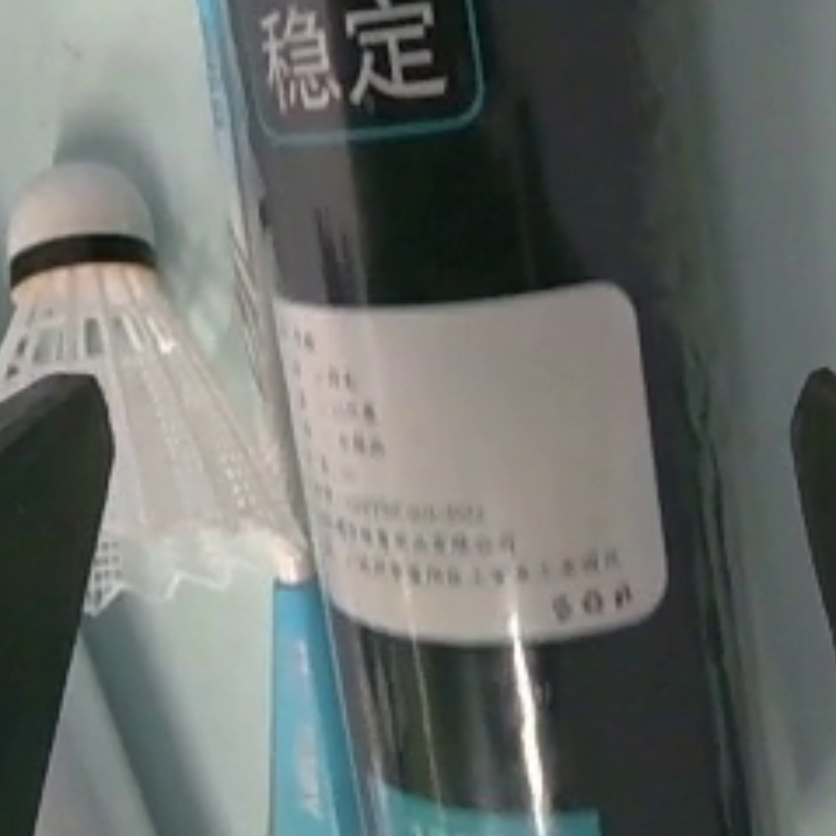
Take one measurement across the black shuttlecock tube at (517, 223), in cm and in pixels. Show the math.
True size ≈ 5.1 cm
Edge pixels: (273, 259), (664, 203)
Apparent size = √((664 − 273)² + (259 − 203)²) = 395 px
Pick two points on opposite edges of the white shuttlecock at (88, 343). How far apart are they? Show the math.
True size ≈ 7.9 cm
Edge pixels: (18, 205), (209, 583)
Apparent size = √((209 − 18)² + (583 − 205)²) = 424 px
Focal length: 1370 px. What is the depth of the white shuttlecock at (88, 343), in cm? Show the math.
Depth = focal length × true size ÷ apparent size = 1370 × 7.9 ÷ 424 = 25.5 cm
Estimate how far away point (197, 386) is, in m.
0.240
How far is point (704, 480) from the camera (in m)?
0.174
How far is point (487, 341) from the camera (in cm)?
16.4
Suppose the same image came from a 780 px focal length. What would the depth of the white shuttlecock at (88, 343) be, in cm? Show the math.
Depth = focal length × true size ÷ apparent size = 780 × 7.9 ÷ 424 = 14.5 cm
